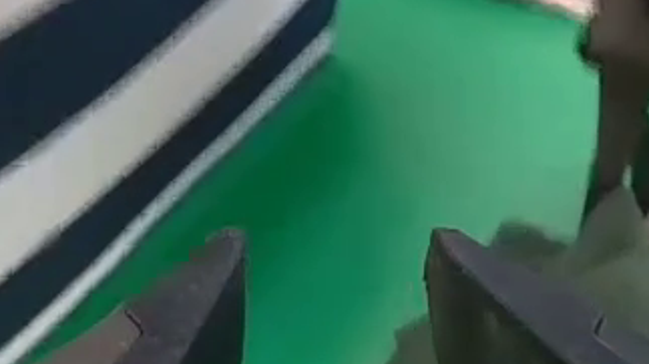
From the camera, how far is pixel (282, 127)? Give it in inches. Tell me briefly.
Pixel (282, 127) has a depth from the camera of 17.1 inches.

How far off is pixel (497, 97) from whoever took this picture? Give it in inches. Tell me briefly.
The depth of pixel (497, 97) is 16.7 inches.

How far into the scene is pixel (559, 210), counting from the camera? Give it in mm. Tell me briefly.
From where the picture was taken, pixel (559, 210) is about 366 millimeters away.

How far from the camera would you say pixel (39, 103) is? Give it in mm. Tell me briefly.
Relative to the camera, pixel (39, 103) sits at a depth of 222 millimeters.

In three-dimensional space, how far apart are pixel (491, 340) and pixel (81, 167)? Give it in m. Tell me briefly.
The straight-line distance between pixel (491, 340) and pixel (81, 167) is 0.229 meters.

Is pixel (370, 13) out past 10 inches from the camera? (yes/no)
Yes.

